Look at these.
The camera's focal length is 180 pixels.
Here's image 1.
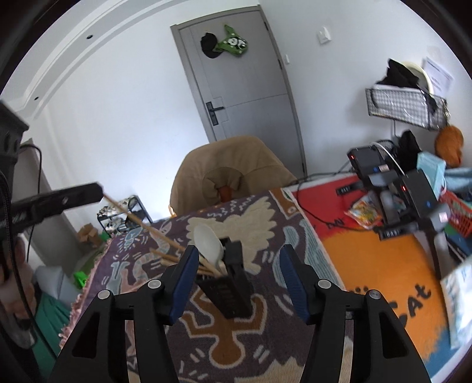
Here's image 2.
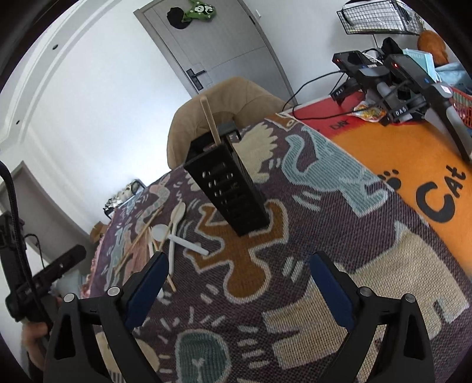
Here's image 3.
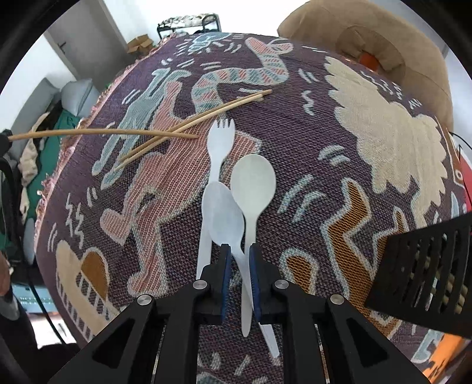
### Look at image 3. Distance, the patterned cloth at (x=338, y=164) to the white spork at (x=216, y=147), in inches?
4.8 in

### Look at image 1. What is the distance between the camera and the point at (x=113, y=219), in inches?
75.0 in

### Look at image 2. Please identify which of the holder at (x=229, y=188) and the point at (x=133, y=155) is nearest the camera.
The holder at (x=229, y=188)

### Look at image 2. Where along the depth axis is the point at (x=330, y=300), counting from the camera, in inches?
2.9 in

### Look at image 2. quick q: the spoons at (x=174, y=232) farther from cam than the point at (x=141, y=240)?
No

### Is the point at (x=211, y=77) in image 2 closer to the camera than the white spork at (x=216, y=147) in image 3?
No

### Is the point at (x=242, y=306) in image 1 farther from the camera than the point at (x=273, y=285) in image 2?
Yes

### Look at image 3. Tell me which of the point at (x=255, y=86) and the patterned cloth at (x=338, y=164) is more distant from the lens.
The point at (x=255, y=86)

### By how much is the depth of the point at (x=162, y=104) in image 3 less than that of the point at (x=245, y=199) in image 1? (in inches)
14.8 in

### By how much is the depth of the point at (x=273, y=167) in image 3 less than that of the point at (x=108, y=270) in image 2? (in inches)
7.2 in

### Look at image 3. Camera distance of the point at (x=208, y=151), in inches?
6.7 in

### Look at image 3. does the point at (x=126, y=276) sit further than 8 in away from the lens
No

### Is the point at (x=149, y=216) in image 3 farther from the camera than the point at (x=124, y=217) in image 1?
No

